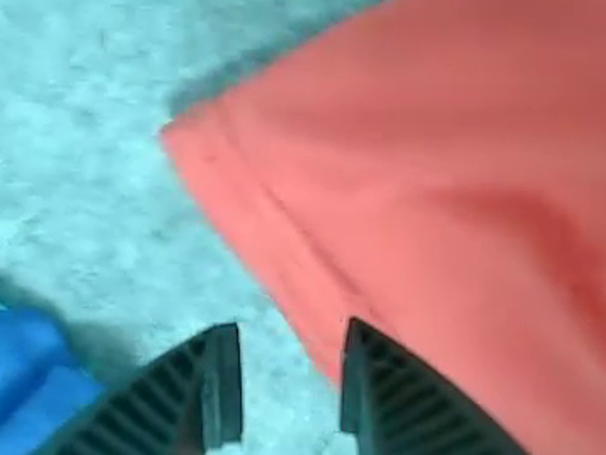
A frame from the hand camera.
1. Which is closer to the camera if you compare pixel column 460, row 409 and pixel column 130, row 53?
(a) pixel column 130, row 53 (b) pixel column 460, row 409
b
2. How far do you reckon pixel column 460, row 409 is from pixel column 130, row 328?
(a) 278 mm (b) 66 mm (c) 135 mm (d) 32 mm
c
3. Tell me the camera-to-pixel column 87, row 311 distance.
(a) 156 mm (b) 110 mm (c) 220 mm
c
